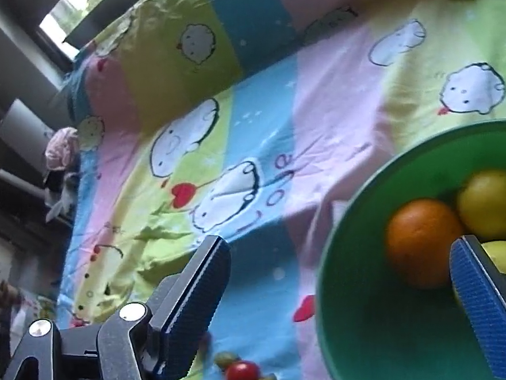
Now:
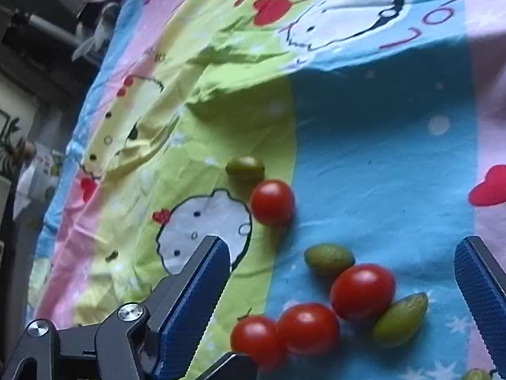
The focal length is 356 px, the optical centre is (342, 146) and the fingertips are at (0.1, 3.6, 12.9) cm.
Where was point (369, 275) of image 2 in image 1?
[244, 366]
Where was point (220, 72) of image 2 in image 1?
[155, 247]
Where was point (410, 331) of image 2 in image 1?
out of view
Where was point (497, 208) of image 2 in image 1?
[306, 322]
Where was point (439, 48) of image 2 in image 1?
[268, 227]
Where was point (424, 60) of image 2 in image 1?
[260, 237]
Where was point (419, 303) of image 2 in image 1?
[270, 379]
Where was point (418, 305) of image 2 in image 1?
out of view
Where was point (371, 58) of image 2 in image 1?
[233, 238]
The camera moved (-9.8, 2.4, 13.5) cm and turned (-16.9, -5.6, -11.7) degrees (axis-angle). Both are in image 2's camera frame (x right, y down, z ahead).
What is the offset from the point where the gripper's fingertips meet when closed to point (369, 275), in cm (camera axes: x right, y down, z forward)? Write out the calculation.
Match in image 1: (244, 366)
Lens distortion: too large to triangulate
Depth ≈ 16.0 cm
Right of the camera ≈ 1.3 cm
Down from the camera ≈ 6.1 cm
Offset = (right, down, depth) - fingertips = (1.3, 6.1, 16.0) - (0.1, 3.6, 12.9) = (1.2, 2.5, 3.1) cm
Between the fingers? no
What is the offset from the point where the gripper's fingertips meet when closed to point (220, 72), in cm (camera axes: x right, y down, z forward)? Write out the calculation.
Match in image 1: (155, 247)
Lens distortion: too large to triangulate
Depth ≈ 29.1 cm
Right of the camera ≈ -10.5 cm
Down from the camera ≈ -6.3 cm
Offset = (right, down, depth) - fingertips = (-10.5, -6.3, 29.1) - (0.1, 3.6, 12.9) = (-10.6, -9.9, 16.2) cm
Between the fingers? no
